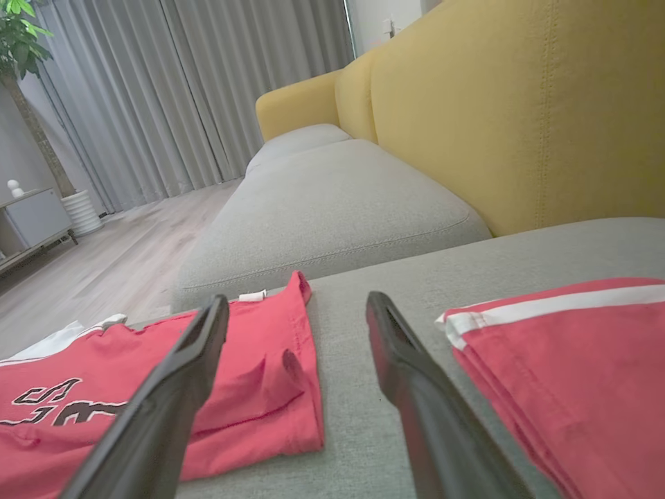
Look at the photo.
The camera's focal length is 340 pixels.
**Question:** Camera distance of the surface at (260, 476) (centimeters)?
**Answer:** 17 cm

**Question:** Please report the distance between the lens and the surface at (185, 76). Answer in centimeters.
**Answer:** 321 cm

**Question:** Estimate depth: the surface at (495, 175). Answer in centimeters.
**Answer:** 57 cm

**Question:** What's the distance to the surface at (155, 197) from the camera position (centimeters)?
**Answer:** 355 cm

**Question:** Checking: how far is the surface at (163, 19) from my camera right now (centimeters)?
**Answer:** 302 cm

